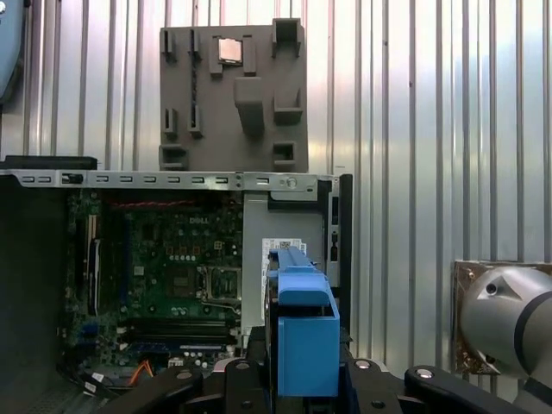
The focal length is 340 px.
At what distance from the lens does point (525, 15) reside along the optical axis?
505 mm

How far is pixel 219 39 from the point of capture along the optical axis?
476mm

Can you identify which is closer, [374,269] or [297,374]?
[297,374]

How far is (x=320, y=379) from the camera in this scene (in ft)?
0.370

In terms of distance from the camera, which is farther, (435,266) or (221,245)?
(435,266)

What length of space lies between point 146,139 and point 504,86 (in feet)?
1.746

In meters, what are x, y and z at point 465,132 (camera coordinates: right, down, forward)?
(0.281, -0.115, 0.498)

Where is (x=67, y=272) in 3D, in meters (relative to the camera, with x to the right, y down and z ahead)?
(-0.283, 0.084, 0.465)

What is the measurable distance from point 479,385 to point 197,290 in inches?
16.80

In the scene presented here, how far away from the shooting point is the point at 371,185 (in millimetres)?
495

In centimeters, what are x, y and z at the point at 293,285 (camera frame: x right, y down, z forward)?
(0.7, 2.6, 11.9)

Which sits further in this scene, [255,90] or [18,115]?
[18,115]

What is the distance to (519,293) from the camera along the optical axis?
417 millimetres

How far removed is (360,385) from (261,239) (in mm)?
234

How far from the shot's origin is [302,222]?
0.330m

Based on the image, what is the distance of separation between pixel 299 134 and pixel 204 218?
0.178m

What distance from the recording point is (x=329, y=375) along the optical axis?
0.371 feet

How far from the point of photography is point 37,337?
0.406m

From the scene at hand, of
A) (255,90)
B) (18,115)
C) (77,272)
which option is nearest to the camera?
(255,90)

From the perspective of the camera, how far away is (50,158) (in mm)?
348

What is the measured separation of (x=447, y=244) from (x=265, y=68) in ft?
1.194

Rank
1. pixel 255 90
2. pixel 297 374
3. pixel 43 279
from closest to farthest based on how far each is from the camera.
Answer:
pixel 297 374 → pixel 255 90 → pixel 43 279

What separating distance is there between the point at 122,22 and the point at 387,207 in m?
0.472
